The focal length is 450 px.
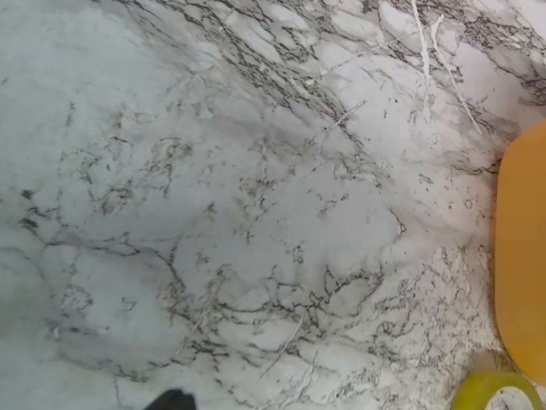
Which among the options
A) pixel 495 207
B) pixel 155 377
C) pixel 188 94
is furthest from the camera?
pixel 495 207

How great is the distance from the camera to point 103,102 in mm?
200

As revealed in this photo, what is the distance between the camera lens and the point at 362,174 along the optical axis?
22.1cm

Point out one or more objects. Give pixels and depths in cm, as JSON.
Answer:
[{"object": "storage box", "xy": [529, 247], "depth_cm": 19.2}]

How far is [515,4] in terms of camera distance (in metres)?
0.277

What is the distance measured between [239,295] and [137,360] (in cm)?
4.0

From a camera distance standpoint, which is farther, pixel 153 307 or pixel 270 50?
pixel 270 50

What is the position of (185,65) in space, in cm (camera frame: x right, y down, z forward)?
(-3.6, -5.8, 21.0)

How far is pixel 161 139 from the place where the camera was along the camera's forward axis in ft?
0.662

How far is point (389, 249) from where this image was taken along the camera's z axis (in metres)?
0.217

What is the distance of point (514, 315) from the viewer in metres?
0.201

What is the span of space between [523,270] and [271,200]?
4.83 inches

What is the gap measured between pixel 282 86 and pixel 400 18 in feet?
0.288

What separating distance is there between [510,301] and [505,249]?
0.082 feet

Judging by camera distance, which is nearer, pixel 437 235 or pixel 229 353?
pixel 229 353

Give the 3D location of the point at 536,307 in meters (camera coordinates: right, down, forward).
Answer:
(0.117, 0.044, 0.182)

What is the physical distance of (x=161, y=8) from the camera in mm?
212

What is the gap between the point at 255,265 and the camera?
20.1 cm
